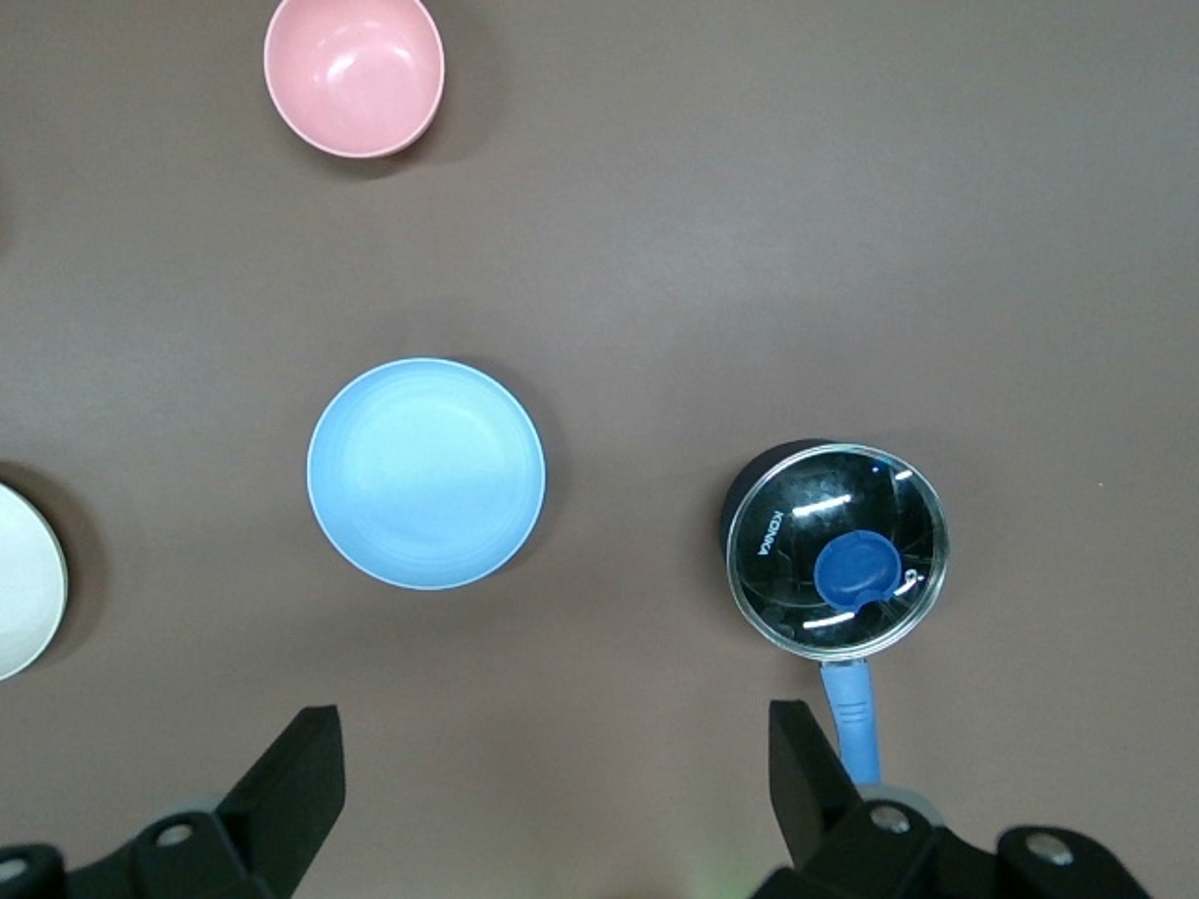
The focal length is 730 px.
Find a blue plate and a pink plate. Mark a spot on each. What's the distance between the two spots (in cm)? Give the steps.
Blue plate: pixel (426, 459), depth ≈ 63.1 cm
Pink plate: pixel (356, 66), depth ≈ 57.9 cm
Gap across the image ≈ 32.0 cm
Depth gap = 63.1 − 57.9 = 5.2 cm
Distance = √(gap across the image² + depth gap²) = √(32.0² + 5.2²) = 32.4 cm
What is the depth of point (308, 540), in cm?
64.6
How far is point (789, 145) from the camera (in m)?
0.590
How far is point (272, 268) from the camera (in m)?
0.612
